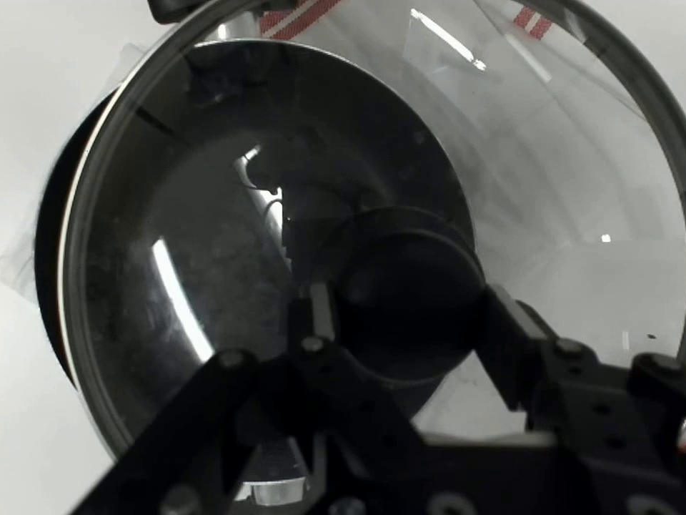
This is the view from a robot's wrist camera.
The camera depth at the lid near (557, 186) is 0.405 metres.
The 3D distance between the lid near (557, 186) and the surface at (419, 276) comes to 0.290 metres.
A straight line from the surface at (495, 280) to the surface at (84, 335) would be 0.301 metres long.
In this image, the depth of the surface at (23, 64) is roughly 0.369 metres.
The camera is separated from the surface at (220, 149) by 0.207 metres.
The distance between the camera and the surface at (84, 335) comes out to 0.198 metres.
From the camera's viewpoint, the farther of the surface at (258, 134) and the surface at (419, 276) is the surface at (258, 134).
Looking at the surface at (426, 344) and the surface at (495, 280), the camera sits closer to the surface at (426, 344).
